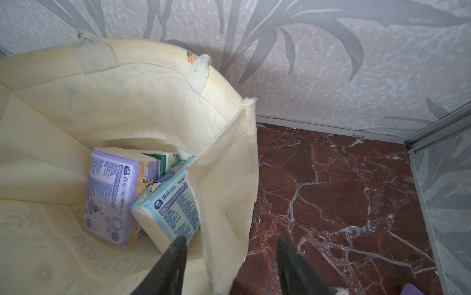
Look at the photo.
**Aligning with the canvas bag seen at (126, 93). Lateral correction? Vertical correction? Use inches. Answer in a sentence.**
The move is 6.4in to the left and 1.7in up.

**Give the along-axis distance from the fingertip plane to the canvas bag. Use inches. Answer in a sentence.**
I'd say 7.9in.

